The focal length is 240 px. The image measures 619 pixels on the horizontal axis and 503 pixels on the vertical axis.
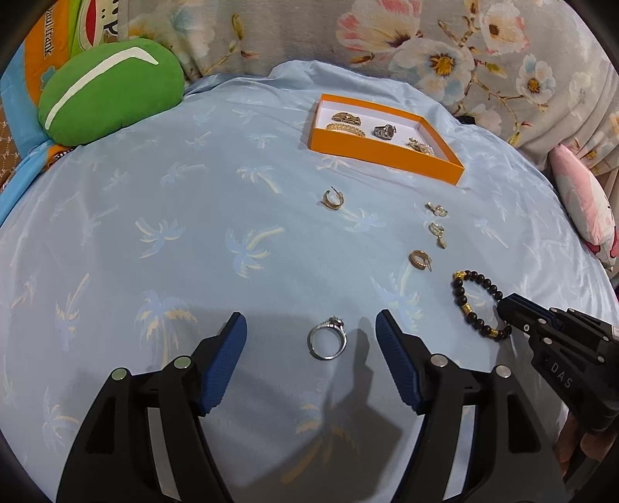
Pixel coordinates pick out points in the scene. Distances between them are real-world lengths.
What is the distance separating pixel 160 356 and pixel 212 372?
0.064 meters

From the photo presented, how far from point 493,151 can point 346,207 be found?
0.494 meters

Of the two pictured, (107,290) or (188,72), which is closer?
(107,290)

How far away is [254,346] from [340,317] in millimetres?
52

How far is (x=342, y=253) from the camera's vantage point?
0.168m

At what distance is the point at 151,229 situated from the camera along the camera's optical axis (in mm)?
158

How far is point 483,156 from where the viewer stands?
392 millimetres

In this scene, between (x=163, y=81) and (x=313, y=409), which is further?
(x=163, y=81)

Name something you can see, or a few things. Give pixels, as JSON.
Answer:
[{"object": "silver ring", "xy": [326, 341]}, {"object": "pink pillow", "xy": [584, 201]}]

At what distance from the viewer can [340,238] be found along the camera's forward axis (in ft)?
0.581

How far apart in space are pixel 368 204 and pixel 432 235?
0.218ft

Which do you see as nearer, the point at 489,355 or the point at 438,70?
the point at 489,355

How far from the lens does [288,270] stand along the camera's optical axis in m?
0.152

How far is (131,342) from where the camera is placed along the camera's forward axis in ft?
0.334

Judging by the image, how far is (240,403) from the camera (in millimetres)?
96

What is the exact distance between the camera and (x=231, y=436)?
8.4 cm

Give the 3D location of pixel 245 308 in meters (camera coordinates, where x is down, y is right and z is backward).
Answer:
(0.033, -0.036, -0.130)

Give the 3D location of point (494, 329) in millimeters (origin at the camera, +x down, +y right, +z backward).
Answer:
(61, 145, -138)
